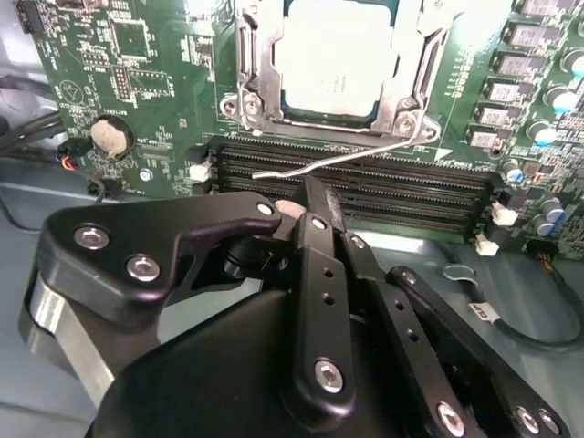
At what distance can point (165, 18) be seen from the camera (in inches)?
6.13

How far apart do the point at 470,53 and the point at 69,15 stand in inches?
6.90

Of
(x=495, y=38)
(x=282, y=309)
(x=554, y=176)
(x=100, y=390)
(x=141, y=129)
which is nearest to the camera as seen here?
(x=100, y=390)

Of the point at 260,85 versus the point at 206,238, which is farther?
the point at 260,85

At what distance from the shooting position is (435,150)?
0.564 feet

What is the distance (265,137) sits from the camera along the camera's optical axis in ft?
0.598

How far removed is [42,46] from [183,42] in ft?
0.243

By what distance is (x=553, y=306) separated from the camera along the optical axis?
0.172m

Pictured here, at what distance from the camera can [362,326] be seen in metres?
0.092

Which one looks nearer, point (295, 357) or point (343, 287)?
point (295, 357)

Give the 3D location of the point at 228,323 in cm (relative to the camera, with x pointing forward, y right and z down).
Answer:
(7.2, -1.2, 2.1)

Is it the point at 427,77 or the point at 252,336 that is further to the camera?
the point at 427,77

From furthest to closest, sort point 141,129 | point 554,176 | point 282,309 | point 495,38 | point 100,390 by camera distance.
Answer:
1. point 141,129
2. point 554,176
3. point 495,38
4. point 282,309
5. point 100,390

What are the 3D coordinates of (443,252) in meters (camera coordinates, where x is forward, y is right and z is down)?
(0.201, 0.085, 0.020)

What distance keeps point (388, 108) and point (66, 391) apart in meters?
0.168

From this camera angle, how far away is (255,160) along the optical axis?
0.190 metres

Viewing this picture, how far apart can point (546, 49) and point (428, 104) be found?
46mm

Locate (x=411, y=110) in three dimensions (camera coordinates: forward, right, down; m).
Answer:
(0.157, 0.052, -0.046)

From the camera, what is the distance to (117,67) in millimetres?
173

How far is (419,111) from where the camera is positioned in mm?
156

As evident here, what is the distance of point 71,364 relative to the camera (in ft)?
0.234

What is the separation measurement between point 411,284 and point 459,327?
18mm
